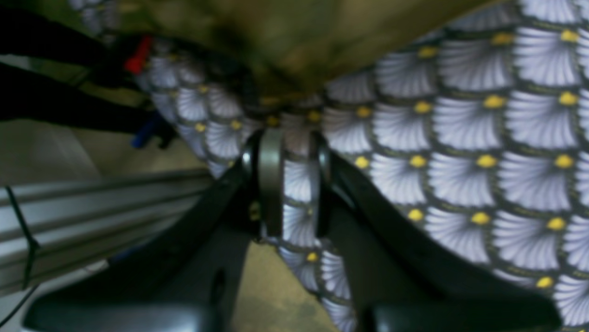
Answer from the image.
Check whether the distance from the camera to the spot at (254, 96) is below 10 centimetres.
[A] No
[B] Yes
[A]
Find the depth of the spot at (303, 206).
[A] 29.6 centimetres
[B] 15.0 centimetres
[B]
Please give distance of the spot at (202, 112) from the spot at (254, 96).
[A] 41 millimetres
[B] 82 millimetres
[A]
